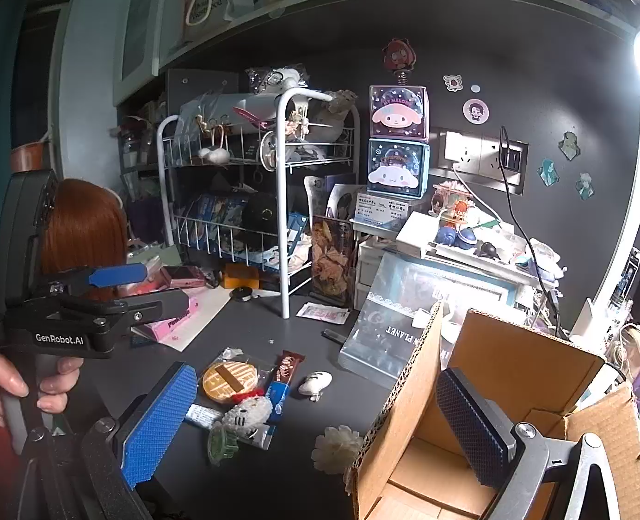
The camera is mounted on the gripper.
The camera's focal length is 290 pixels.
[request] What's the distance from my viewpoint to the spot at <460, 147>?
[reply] Roughly 46.8cm.
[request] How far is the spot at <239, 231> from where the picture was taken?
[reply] Roughly 51.7cm.
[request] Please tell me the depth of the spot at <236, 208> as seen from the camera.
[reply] Roughly 53.6cm.
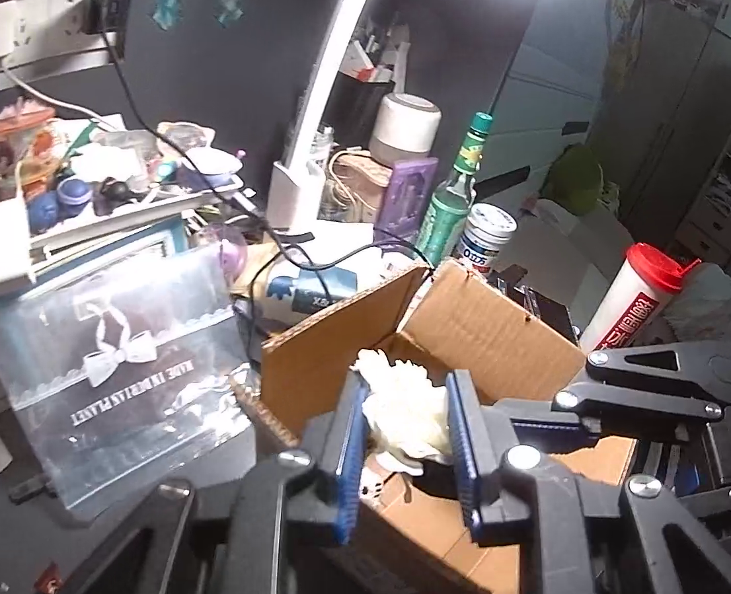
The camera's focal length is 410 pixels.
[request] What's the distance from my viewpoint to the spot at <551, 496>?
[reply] Roughly 6.4cm.
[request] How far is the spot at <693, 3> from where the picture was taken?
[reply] Roughly 137.5cm.
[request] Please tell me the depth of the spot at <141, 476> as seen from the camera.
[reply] Roughly 27.5cm.
